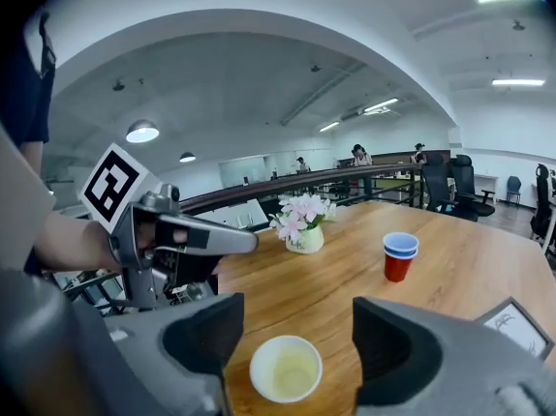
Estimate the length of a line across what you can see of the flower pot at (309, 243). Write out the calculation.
Actual span ~ 12.4 cm
Opposite edges: (286, 248), (322, 237)
Span in the image = sqrt((322 - 286)**2 + (248 - 237)**2) = 38 px
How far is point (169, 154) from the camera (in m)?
3.944
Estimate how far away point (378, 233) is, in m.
0.509
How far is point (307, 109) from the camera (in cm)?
443.6
